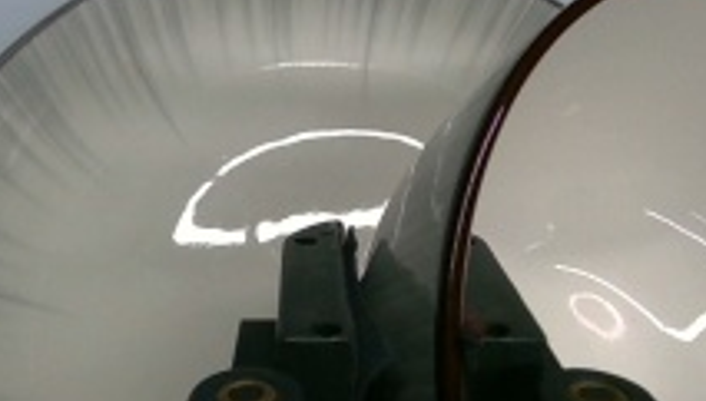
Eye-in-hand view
1. Find the distance between pixel (406, 104) and the camera. In millimetres, please.
173 millimetres
2. How far does the camera sit from the grey streaked plate at (54, 200) (millimetres)?
138 millimetres
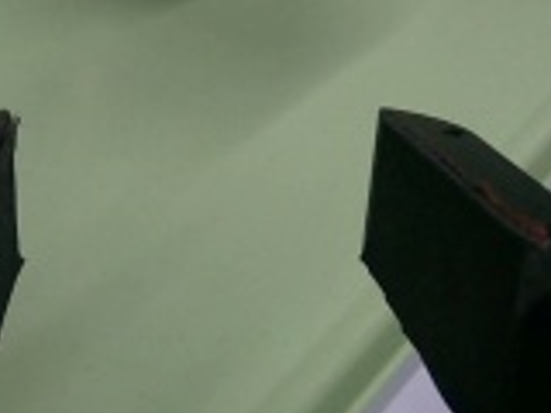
3. Find the distance between pixel (77, 218) and the camera. In millimetres, please.
186 millimetres
4. How far does the camera sit from pixel (91, 235) (millimetres)?
186 millimetres
